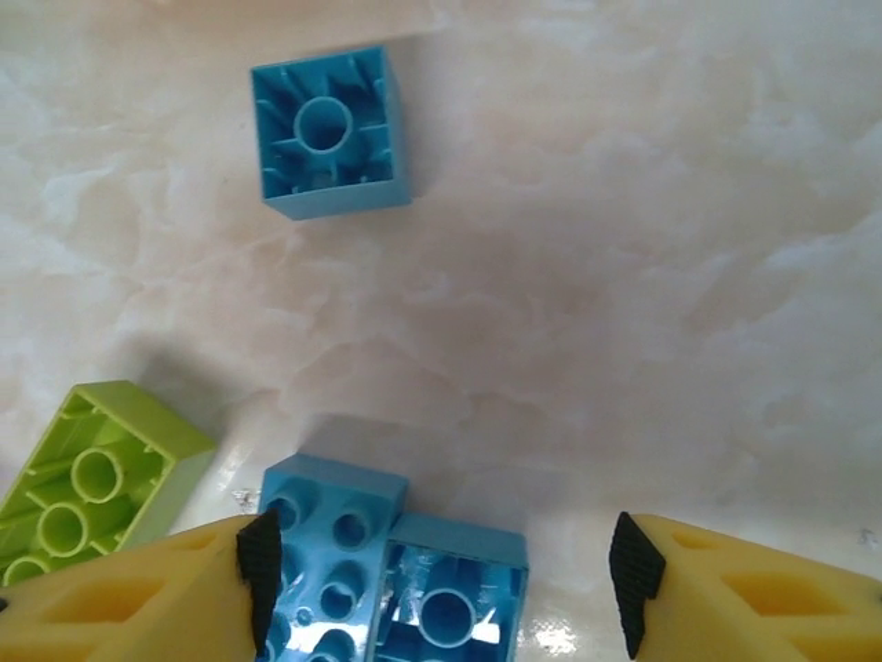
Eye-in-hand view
Q: With the green brick located at (x=117, y=462) as the fixed target, is the blue brick located at (x=328, y=111) moved down or up in the image?
A: down
Q: Is the blue brick located at (x=328, y=111) to the left or right of the green brick located at (x=117, y=462) in the image?
A: right
Q: Advancing 0.1 m: do the gripper fingertips stop short of the blue brick located at (x=328, y=111)?
A: no
